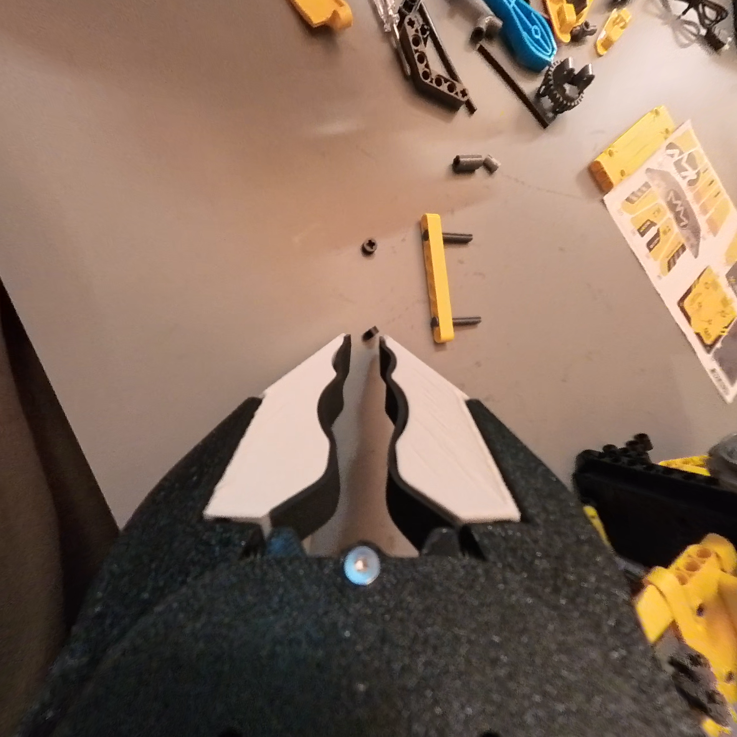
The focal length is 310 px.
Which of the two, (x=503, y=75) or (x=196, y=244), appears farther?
(x=503, y=75)

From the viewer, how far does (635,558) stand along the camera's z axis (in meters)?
0.181

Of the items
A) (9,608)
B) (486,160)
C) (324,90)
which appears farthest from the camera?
(486,160)

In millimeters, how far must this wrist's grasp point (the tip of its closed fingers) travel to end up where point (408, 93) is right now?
147

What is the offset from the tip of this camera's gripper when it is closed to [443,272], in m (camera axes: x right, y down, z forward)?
(0.041, -0.038, 0.016)

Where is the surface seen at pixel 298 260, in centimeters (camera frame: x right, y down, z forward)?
(-3.5, -5.4, 15.4)

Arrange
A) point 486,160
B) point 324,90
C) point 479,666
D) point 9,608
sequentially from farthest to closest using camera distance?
point 486,160 → point 324,90 → point 9,608 → point 479,666

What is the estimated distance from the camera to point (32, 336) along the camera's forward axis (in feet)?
0.398

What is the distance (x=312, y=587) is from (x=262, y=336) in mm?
117

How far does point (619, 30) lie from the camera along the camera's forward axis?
221 mm

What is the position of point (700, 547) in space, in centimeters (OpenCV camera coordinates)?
(13.2, 7.2, 12.3)

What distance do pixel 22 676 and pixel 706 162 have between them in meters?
0.498

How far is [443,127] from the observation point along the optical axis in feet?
0.600

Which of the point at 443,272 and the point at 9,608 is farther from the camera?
the point at 443,272

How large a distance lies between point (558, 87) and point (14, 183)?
0.286 m

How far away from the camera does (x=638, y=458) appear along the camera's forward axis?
169mm

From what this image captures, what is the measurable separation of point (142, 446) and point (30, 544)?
0.043 m

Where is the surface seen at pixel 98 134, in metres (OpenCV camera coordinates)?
(-0.115, -0.099, 0.132)

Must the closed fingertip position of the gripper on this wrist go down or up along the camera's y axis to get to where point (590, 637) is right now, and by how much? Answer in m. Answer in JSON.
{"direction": "down", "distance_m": 0.054}

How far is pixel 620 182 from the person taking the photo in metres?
0.222

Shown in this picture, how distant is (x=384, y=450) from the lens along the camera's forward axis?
161 millimetres

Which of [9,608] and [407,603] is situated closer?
[407,603]

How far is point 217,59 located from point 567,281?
0.753 feet

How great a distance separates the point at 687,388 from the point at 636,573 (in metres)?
0.143

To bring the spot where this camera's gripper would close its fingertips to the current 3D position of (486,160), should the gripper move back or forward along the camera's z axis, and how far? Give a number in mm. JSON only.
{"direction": "forward", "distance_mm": 34}

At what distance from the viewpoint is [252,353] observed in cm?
14.5

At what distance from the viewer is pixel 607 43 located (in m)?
0.220
